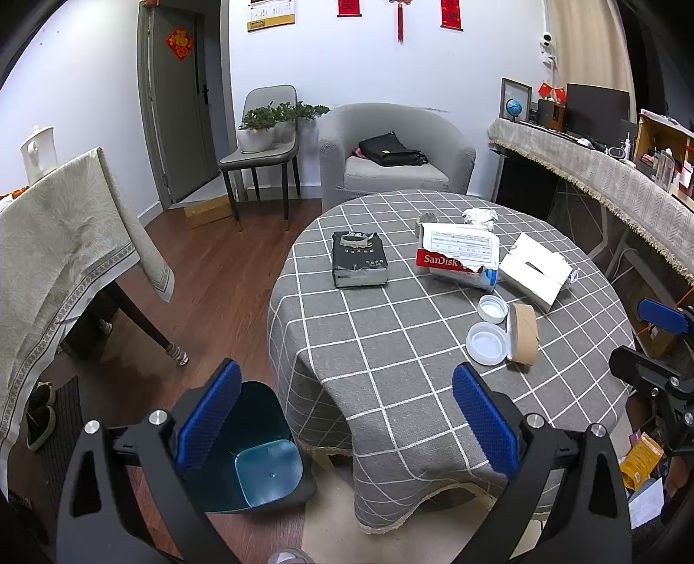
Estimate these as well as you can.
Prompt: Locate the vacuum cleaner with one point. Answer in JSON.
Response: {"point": null}

Prompt: the depth at the round counter at (390, 347) (cm)? Answer in JSON.
Response: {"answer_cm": 20.9}

Prompt: Where in the image can you see a torn SanDisk box? Answer in JSON.
Response: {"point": [456, 256]}

Prompt: In this image, which is closer: the dark flat packet at (358, 259) or the spot at pixel (457, 115)? Answer in JSON.
Response: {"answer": "dark flat packet at (358, 259)"}

Prompt: Using depth, how far is the spot at pixel (353, 379) from the teal trash bin at (260, 460) (cm)? Answer in JSON.
Response: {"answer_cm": 56.4}

Prompt: Of the spot at pixel (268, 110) and the spot at pixel (340, 296), which one is farther from the camera? Answer in JSON.
Response: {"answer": "spot at pixel (268, 110)"}

